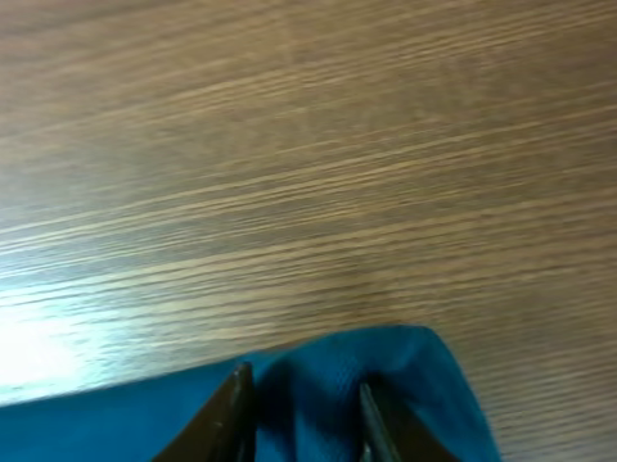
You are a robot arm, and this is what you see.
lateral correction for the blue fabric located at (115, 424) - 7.2 centimeters left.
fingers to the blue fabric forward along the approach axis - 3.6 centimeters.
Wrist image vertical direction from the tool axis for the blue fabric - Down.
